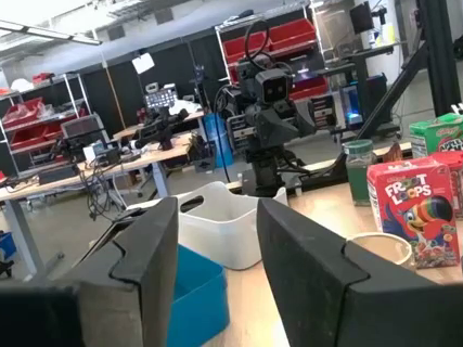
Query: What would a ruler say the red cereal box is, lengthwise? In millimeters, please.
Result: 125 mm.
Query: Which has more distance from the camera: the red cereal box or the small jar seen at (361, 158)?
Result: The small jar.
